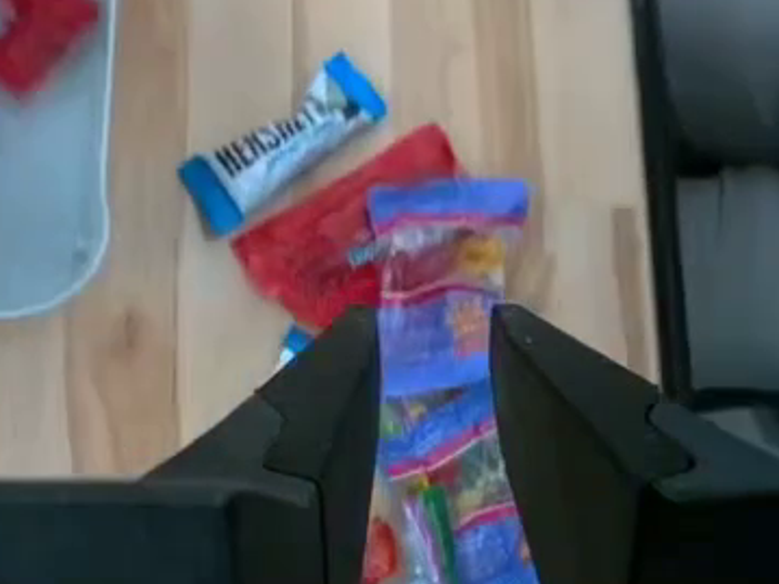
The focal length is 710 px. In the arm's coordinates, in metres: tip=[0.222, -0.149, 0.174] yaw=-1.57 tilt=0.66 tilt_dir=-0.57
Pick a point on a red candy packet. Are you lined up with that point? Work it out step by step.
Red candy packet: pixel (7, 11)
Going straight down, the gripper lands at: (220, 341)
Error right in the picture ≈ -0.084 m
Error up in the picture ≈ 0.116 m
Picture right, in the arm's axes = (cos(yaw), sin(yaw)) = (cos(-1.57), sin(-1.57)) = (0.001, -1.000)
Picture up, in the arm's axes = (-sin(yaw), cos(yaw)) = (1.000, 0.001)
Move = error right × picture right + error up × picture up = -0.084 × (0.001, -1.000) + 0.116 × (1.000, 0.001) = (0.116, 0.084) m
New position = tip + move = (0.222, -0.149) + (0.116, 0.084) = (0.338, -0.065) m
Length of the move = √(0.116² + 0.084²) = 0.143 m
Lined up (within 0.02 m)? 0.143 ≥ 0.02, so no
